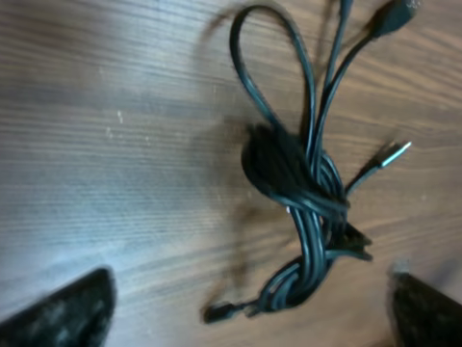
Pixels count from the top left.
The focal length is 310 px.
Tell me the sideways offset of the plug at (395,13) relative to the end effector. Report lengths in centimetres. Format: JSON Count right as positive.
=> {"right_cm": 9.1}
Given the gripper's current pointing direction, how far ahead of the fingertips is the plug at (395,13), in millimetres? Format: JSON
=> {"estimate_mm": 157}
